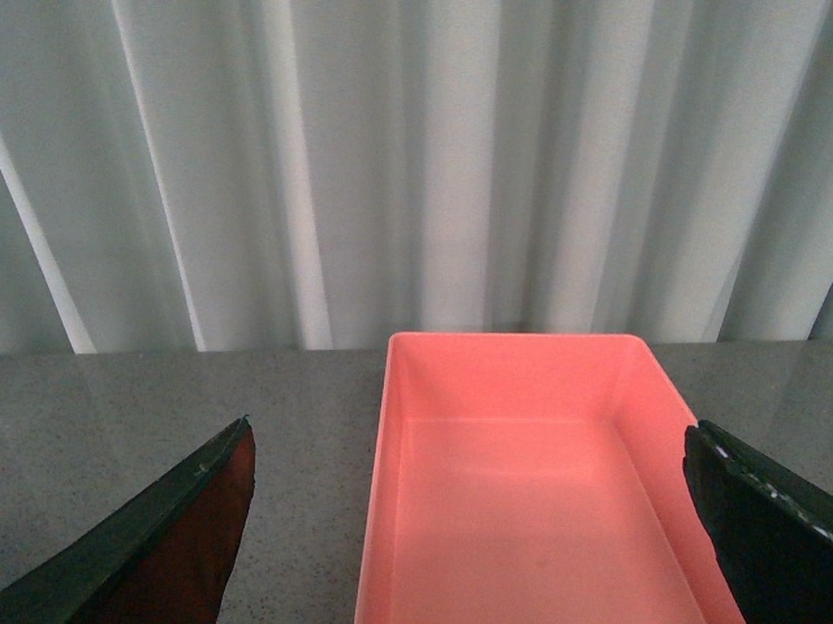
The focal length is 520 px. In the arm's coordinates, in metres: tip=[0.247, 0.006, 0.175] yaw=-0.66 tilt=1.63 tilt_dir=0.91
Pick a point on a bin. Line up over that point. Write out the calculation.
Bin: at (521, 494)
Where the gripper would land: below the image
Gap right in the image: about 0.077 m
Gap up in the image: about 0.258 m
Image right, in the arm's axes = (cos(yaw), sin(yaw)) = (cos(-0.66), sin(-0.66)) = (0.790, -0.613)
Image up, in the arm's axes = (-sin(yaw), cos(yaw)) = (0.613, 0.790)
Move = gap right * image right + gap up * image up = 0.077 * (0.790, -0.613) + 0.258 * (0.613, 0.790) = (0.219, 0.157) m
New position = tip + move = (0.247, 0.006) + (0.219, 0.157) = (0.466, 0.163) m
Distance to move = sqrt(0.219^2 + 0.157^2) = 0.269 m
Lined up already (within 0.02 m)? 0.269 >= 0.02, so no
